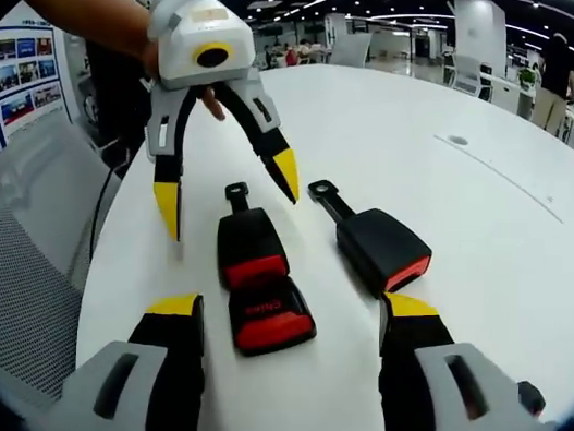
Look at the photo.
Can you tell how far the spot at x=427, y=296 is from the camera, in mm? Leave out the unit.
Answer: 148
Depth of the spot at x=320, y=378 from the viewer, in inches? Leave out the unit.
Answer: 4.7
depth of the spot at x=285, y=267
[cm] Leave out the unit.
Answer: 16.4
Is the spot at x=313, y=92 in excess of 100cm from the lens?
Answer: No.
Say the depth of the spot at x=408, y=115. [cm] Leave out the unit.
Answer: 45.1
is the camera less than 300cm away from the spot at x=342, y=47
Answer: Yes.
